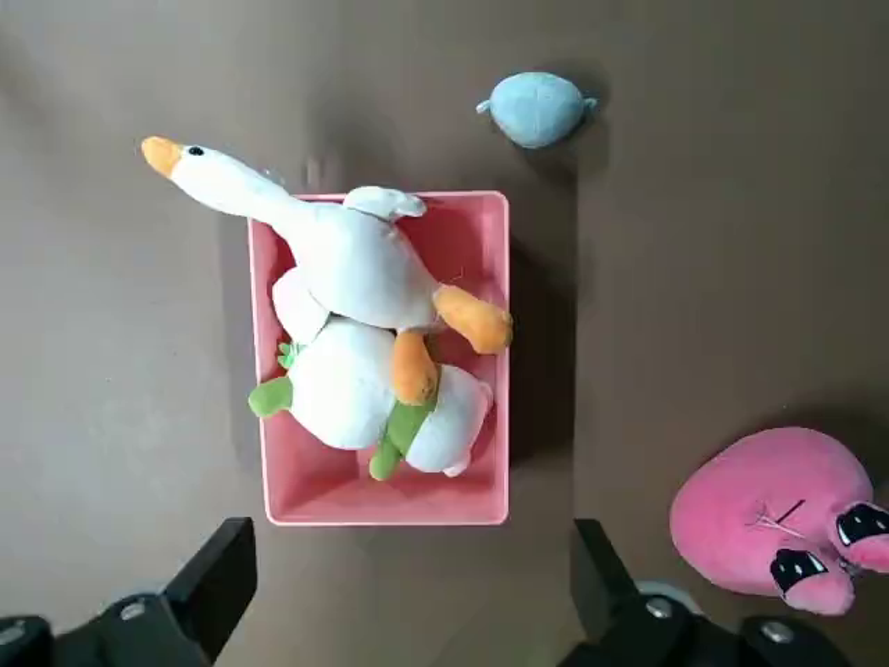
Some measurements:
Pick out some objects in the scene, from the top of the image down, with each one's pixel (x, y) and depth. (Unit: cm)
1. blue plush toy: [536, 110], 51.5 cm
2. pink plastic bin: [463, 238], 58.2 cm
3. white duck plush toy: [352, 256], 47.7 cm
4. white duck plush toy: [336, 385], 49.9 cm
5. pink plush toy: [786, 513], 49.1 cm

